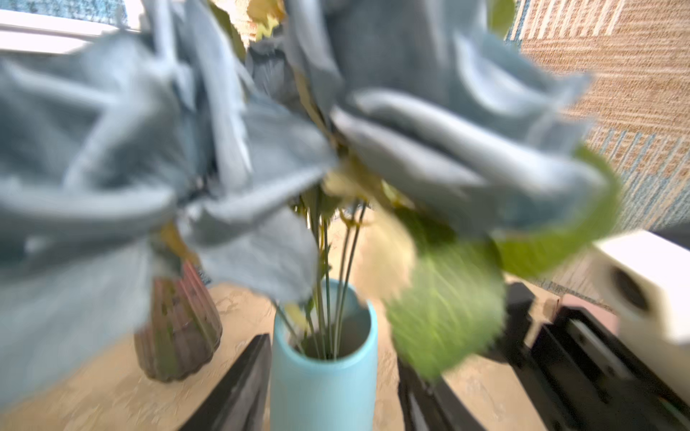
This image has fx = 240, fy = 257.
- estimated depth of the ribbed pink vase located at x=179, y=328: 30 centimetres.
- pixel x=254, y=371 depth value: 8 centimetres.
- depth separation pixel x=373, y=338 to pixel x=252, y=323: 25 centimetres.
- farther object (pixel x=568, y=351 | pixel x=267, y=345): Pixel x=568, y=351.
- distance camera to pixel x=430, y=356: 6 centimetres.
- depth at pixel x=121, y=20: 30 centimetres.
